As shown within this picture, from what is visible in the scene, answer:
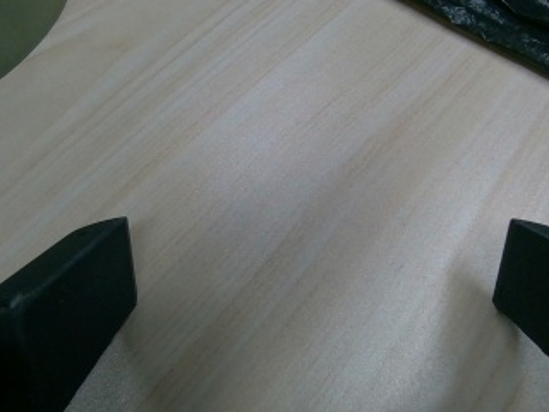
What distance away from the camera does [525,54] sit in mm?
134

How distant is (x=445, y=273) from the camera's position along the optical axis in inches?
3.91

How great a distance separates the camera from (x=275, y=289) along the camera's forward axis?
98 millimetres

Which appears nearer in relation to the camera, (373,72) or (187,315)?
(187,315)

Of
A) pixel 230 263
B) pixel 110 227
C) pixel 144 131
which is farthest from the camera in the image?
pixel 144 131

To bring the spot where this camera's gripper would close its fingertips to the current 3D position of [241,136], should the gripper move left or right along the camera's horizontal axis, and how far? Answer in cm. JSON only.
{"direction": "left", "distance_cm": 2.2}

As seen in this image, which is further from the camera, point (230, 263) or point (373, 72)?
point (373, 72)

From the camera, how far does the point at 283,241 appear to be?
0.341ft

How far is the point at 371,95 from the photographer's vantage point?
12.7 cm

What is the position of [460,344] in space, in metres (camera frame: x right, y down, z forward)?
(0.046, 0.034, 0.091)

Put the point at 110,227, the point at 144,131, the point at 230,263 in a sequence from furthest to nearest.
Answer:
the point at 144,131 → the point at 230,263 → the point at 110,227

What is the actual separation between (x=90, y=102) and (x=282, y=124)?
66 mm

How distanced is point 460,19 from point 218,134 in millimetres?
105

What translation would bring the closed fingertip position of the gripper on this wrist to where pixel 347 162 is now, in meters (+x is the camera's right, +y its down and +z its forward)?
(0.011, -0.021, 0.002)

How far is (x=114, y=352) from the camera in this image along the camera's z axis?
91 mm

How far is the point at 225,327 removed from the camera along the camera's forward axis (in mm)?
94

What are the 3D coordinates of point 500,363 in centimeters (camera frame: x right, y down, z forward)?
(5.5, 3.8, 8.9)

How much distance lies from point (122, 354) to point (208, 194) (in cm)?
4.8

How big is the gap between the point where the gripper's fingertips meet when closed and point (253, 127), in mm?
39

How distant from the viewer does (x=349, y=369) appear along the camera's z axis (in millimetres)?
89

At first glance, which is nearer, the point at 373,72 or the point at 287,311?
the point at 287,311

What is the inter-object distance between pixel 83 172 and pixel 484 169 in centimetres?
12.4

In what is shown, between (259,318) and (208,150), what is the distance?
0.054m

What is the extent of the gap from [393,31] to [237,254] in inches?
4.13

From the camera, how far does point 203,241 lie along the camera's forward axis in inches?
4.11

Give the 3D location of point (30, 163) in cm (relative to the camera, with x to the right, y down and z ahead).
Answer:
(-7.6, -1.3, 11.7)

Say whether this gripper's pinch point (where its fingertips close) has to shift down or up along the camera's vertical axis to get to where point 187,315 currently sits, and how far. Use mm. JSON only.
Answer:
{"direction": "down", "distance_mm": 20}
